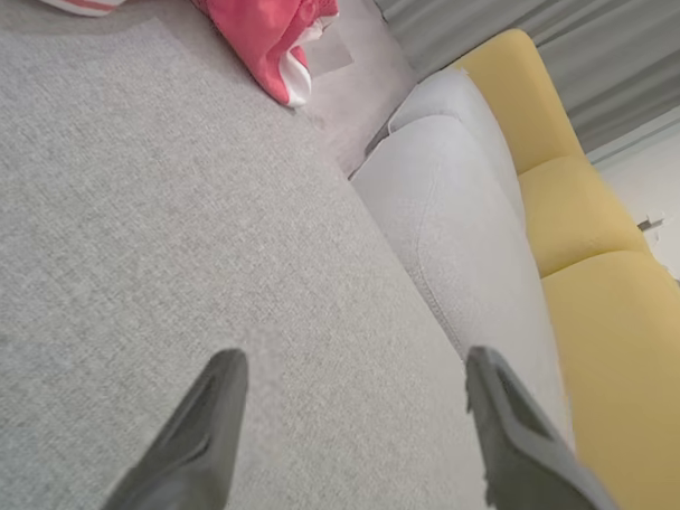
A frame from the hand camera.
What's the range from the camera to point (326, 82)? 1.865 m.
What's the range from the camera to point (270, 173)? 0.306 m.
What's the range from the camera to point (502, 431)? 0.079 m.
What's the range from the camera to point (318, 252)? 0.308 m.
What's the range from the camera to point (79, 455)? 0.145 m.
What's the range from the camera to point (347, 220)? 0.381 m.
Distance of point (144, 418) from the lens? 0.166 m.
